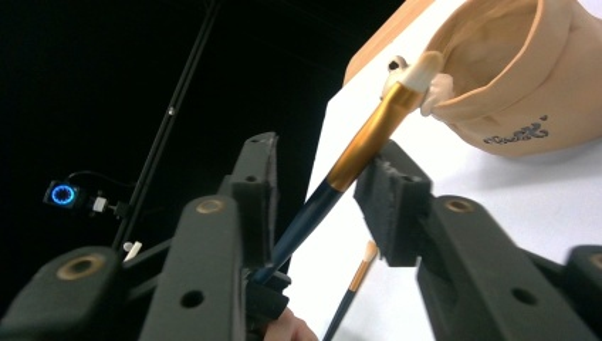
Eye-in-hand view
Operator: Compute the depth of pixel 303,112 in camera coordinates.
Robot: 132.4cm
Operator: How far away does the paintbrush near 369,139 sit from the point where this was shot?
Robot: 9.5cm
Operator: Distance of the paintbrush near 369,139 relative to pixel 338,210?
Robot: 32.4cm
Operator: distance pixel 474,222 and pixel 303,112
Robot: 128.2cm
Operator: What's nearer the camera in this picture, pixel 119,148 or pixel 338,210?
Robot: Pixel 338,210
